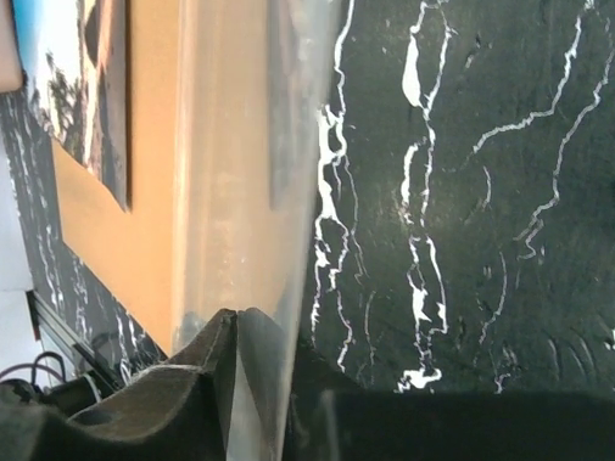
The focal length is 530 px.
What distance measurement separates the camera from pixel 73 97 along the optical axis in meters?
0.511

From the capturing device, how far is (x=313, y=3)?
257 millimetres

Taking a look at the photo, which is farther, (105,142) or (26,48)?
(26,48)

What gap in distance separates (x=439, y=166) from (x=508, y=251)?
0.045 metres

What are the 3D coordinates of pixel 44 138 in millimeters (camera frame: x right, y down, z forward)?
(-318, -112, 624)

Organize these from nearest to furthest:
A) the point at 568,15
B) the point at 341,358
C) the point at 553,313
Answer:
1. the point at 568,15
2. the point at 553,313
3. the point at 341,358

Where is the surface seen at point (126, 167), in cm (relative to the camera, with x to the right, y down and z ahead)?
(-15.5, -5.4, 44.5)

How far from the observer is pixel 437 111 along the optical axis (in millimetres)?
220

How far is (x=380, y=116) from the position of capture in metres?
0.242

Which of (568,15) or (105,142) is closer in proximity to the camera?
(568,15)

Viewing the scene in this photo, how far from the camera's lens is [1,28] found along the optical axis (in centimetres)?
59.3

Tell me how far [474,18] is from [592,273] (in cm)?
10.1

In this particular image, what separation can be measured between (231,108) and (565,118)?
7.65 inches

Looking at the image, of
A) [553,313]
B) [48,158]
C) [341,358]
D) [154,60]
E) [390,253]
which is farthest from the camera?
[48,158]

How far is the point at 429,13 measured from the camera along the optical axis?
0.213 m

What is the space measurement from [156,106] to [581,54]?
0.293 m

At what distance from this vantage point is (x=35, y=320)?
89.0 cm

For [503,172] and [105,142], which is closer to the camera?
[503,172]

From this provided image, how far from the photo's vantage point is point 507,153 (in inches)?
7.93

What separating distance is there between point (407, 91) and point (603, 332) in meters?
0.120

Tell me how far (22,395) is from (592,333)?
615 mm

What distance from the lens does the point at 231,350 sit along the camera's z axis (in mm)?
143

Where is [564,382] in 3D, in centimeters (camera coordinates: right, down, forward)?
(9.7, 5.8, 20.2)
